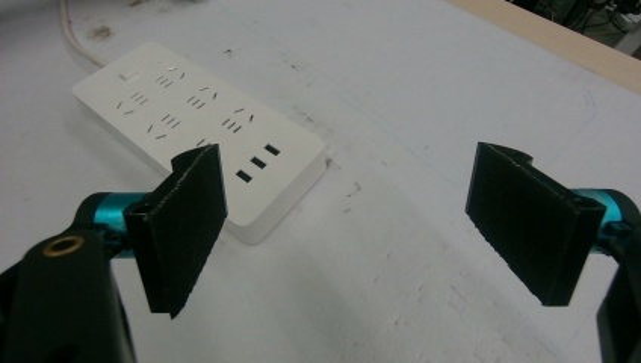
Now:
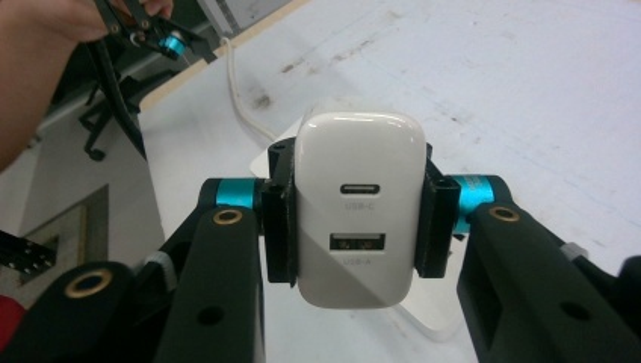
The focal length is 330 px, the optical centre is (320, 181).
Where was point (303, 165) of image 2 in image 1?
moved
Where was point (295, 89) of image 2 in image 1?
[142, 25]
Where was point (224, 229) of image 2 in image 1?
on the gripper
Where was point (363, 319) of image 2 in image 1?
hidden
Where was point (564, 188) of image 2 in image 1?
[368, 124]
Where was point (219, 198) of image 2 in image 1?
on the gripper
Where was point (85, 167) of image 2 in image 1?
out of view
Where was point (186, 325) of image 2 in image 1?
on the gripper
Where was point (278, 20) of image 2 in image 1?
out of view
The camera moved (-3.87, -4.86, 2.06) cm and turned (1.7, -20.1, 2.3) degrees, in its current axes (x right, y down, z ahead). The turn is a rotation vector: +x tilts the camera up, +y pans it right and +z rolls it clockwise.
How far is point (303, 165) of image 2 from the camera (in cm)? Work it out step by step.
In image 1: it moved, so can't triangulate
Depth ≈ 8.8 cm
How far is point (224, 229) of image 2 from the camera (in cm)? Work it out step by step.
In image 1: it moves with the camera, so can't triangulate
Depth ≈ 7.2 cm
